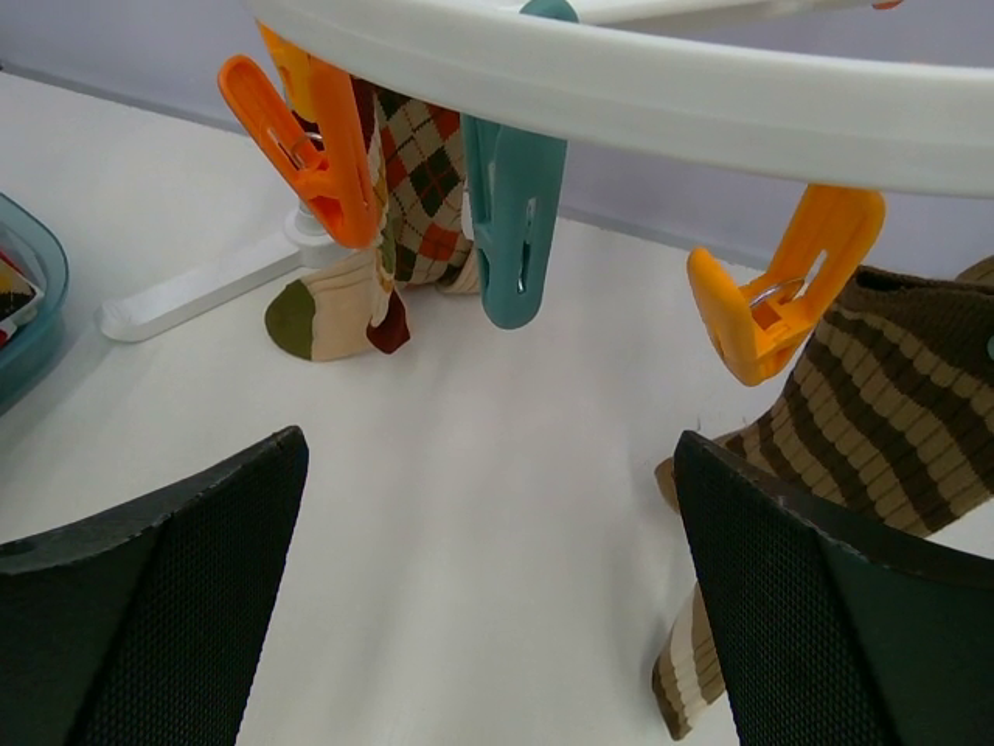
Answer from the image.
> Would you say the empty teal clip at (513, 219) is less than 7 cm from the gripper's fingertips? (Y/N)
Y.
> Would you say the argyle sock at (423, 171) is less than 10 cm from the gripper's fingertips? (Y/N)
N.
